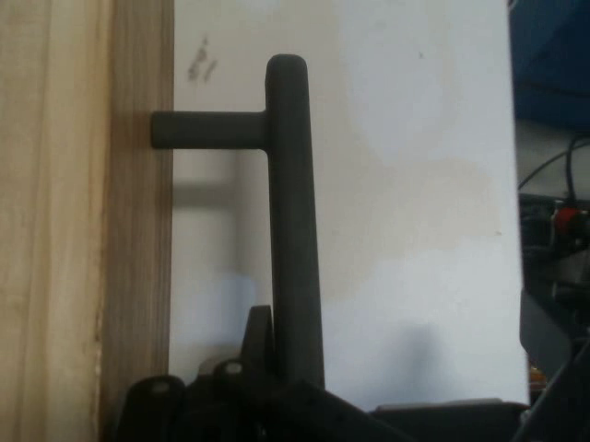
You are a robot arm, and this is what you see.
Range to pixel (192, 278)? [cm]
Around 25.3 centimetres.
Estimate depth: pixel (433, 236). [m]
Its depth is about 0.270 metres.
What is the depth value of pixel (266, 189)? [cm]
Somewhere near 26.9 centimetres.
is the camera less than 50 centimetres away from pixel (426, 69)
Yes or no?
Yes.
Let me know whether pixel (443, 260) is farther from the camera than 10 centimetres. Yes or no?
Yes.
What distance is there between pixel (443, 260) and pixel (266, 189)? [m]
About 0.091 metres apart.
